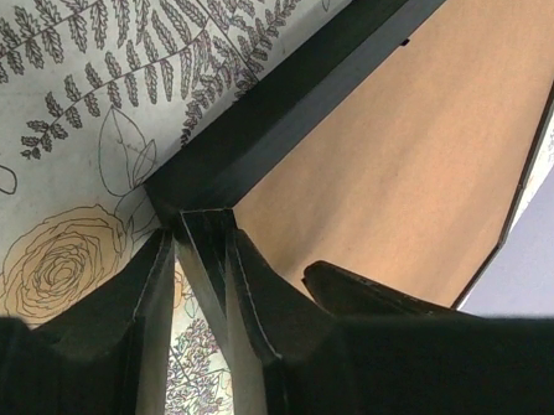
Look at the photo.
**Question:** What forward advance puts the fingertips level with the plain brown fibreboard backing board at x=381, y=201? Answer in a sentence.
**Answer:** Depth-wise, along the approach, the plain brown fibreboard backing board at x=381, y=201 lies in front of the fingers by 5.9 centimetres.

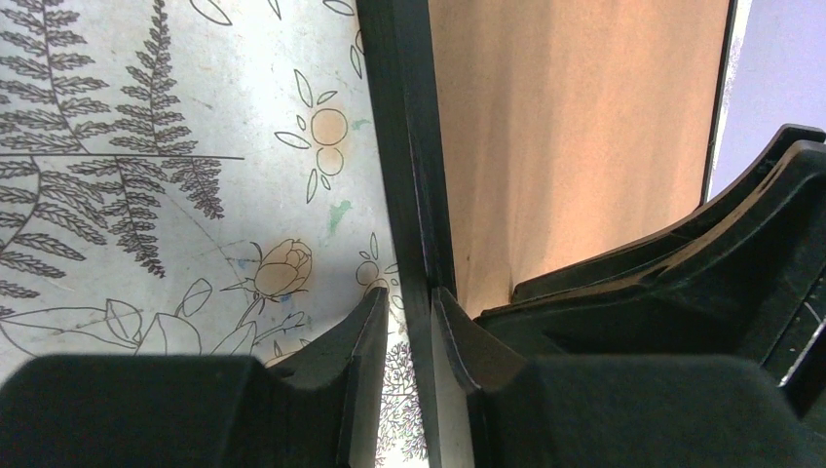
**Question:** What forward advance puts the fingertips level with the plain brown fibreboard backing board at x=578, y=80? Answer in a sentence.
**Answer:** Depth-wise, along the approach, the plain brown fibreboard backing board at x=578, y=80 lies in front of the fingers by 11.7 centimetres.

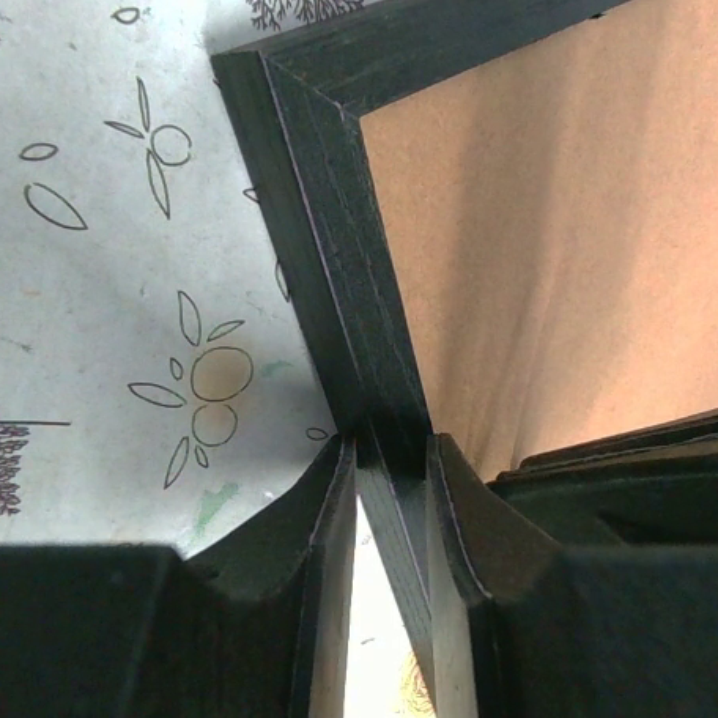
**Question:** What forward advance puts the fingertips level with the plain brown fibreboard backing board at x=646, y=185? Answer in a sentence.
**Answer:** Depth-wise, along the approach, the plain brown fibreboard backing board at x=646, y=185 lies in front of the fingers by 8.0 centimetres.

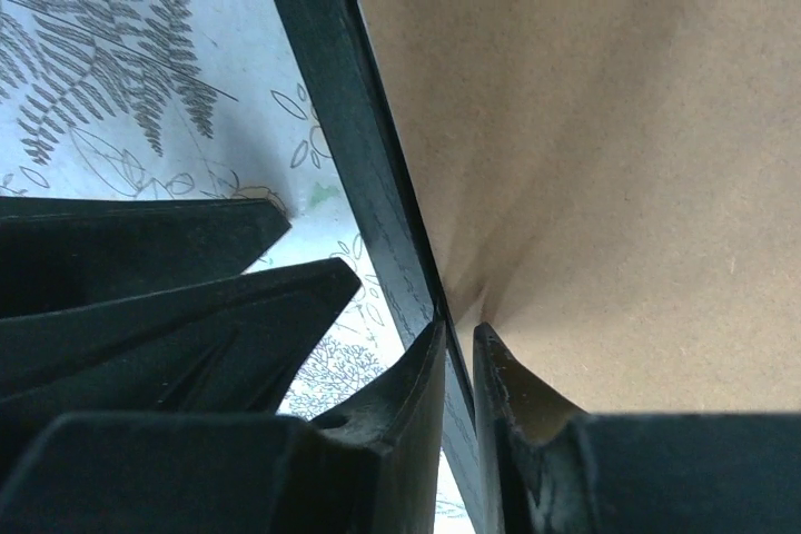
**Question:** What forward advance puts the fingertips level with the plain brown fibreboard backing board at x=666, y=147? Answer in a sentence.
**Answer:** Depth-wise, along the approach, the plain brown fibreboard backing board at x=666, y=147 lies in front of the fingers by 1.6 centimetres.

